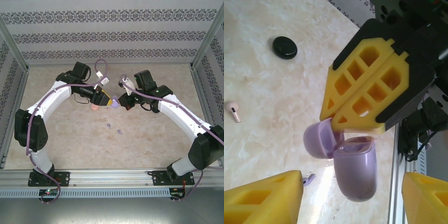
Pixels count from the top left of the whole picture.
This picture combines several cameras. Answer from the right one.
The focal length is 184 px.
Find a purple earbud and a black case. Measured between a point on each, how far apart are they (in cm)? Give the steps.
Purple earbud: at (309, 177), depth: about 31.0 cm
Black case: at (285, 46), depth: about 36.2 cm
Difference in the image plane: about 24.8 cm
Depth difference = 36.2 - 31.0 = 5.2 cm
Total distance = sqrt(difference in the image plane^2 + depth difference^2) = sqrt(24.8^2 + 5.2^2) = 25.3 cm
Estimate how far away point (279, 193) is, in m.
0.07
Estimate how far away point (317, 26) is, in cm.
47.2
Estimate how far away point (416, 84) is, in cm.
9.4
